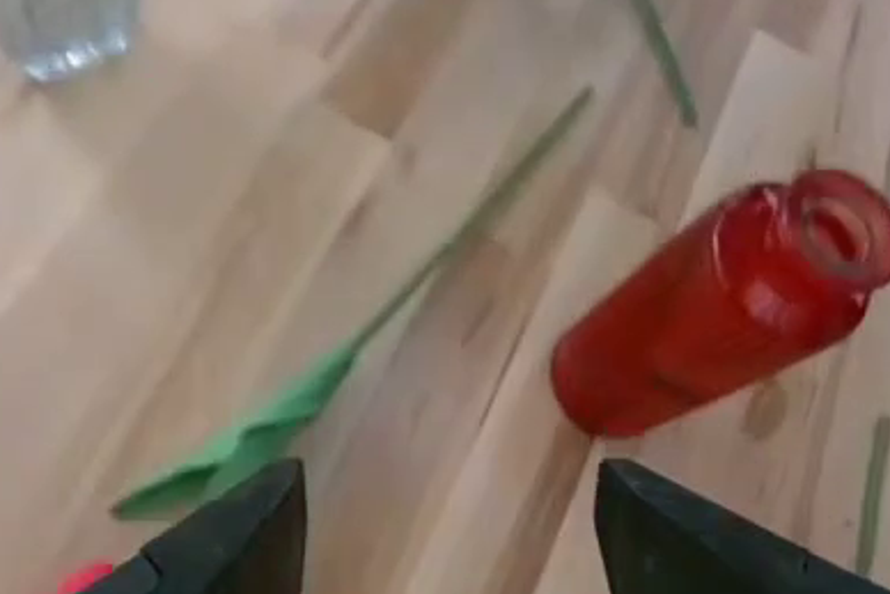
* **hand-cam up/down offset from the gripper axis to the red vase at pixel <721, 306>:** up by 0.1 cm
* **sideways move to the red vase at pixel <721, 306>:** right by 8.1 cm
